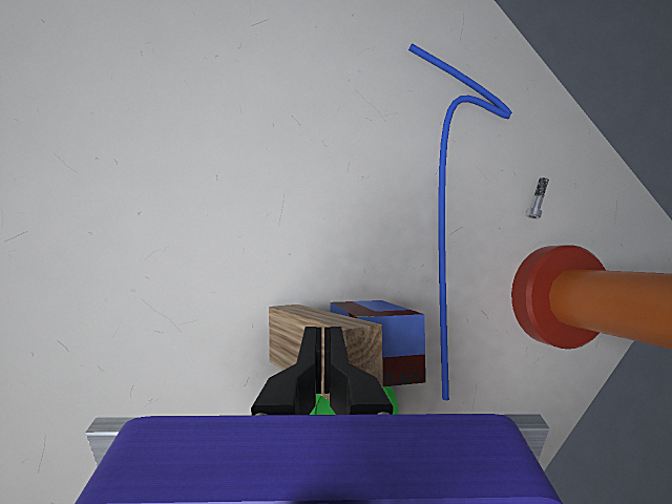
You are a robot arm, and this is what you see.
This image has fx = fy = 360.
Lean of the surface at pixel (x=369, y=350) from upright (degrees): 71 deg
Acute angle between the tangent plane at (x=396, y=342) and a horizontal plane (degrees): 0 deg
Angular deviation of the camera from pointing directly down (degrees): 13 deg
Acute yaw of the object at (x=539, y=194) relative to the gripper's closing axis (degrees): 70 deg
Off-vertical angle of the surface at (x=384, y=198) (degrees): 90 deg
